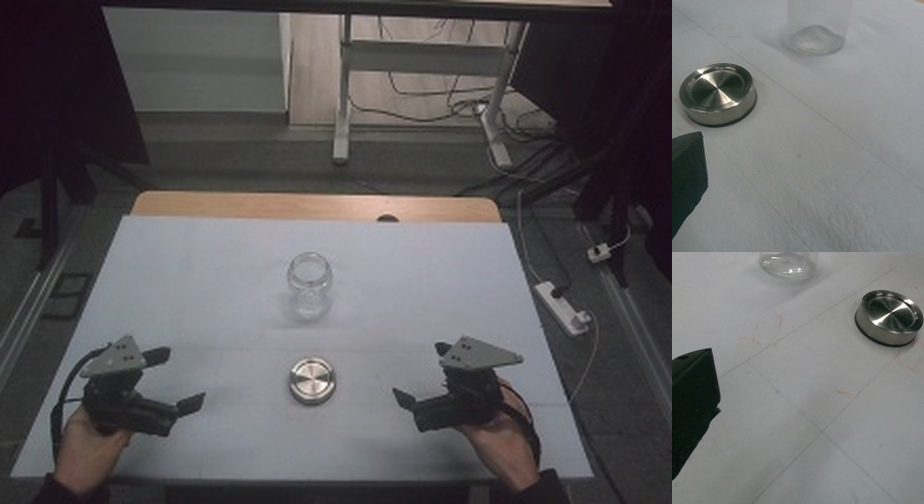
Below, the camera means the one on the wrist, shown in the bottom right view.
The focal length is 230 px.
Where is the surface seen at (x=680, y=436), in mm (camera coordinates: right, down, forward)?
(-34, 17, 69)

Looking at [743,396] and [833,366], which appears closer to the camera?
[743,396]

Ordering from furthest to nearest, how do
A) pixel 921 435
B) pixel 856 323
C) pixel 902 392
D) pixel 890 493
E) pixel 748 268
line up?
1. pixel 748 268
2. pixel 856 323
3. pixel 902 392
4. pixel 921 435
5. pixel 890 493

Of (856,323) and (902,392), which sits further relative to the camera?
(856,323)

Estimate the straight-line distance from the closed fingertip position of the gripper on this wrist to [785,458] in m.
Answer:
0.087

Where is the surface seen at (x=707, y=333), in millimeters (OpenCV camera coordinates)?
(-85, -42, 224)

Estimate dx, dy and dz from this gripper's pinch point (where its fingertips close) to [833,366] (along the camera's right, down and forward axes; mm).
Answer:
(19, -6, 108)

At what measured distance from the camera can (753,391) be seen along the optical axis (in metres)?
0.193

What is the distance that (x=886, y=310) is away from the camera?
9.56 inches

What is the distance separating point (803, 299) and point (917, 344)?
139 millimetres

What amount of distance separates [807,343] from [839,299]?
0.086 m

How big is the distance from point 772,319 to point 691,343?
81 mm

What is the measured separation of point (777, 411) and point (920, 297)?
0.827 ft

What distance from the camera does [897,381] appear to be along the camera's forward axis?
0.211m

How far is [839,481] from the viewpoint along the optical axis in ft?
0.515

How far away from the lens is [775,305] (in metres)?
0.257

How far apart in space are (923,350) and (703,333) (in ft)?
0.747

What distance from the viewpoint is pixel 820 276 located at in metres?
0.297

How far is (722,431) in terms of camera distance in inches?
6.76

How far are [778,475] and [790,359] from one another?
102 millimetres

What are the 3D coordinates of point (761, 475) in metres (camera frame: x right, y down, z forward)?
(-0.024, 0.066, 0.156)

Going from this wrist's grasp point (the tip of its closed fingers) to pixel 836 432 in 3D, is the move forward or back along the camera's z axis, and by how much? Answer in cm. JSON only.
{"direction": "forward", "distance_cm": 7.1}

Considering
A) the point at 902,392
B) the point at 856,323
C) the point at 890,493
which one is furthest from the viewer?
the point at 856,323

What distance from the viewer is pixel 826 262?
1.039 ft

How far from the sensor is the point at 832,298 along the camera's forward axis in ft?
0.896

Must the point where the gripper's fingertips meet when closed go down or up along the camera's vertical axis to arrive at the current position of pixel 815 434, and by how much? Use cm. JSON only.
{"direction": "down", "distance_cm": 4.8}

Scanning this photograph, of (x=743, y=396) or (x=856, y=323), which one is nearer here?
(x=743, y=396)
